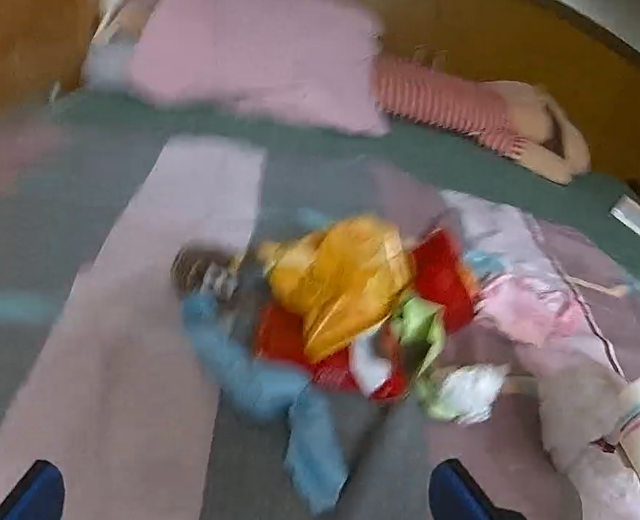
**Question:** Who is nearer to the camera, the point at (454, 103) or the point at (447, 213)?
**Answer:** The point at (447, 213).

**Question:** Can you tell if the point at (559, 227) is more than 60 in away from the camera?
**Answer:** No.

**Question:** depth check: the point at (190, 365) beyond the point at (553, 332)?
**Answer:** No.

**Question:** Tell which is farther away: the point at (134, 344) or the point at (39, 426).
**Answer:** The point at (134, 344).

